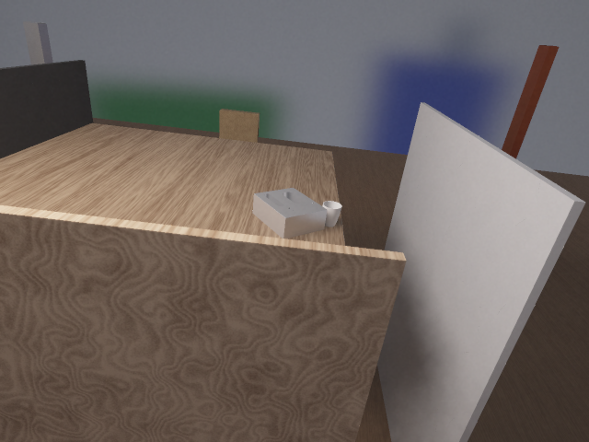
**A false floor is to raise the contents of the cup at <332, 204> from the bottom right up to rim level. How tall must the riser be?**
5.9 cm

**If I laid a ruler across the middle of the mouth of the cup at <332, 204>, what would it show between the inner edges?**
5.1 cm

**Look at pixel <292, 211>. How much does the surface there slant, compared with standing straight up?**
89°

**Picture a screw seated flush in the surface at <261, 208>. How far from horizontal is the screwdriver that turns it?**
0°

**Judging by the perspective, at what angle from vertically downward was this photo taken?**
64°

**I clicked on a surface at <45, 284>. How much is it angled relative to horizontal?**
90°

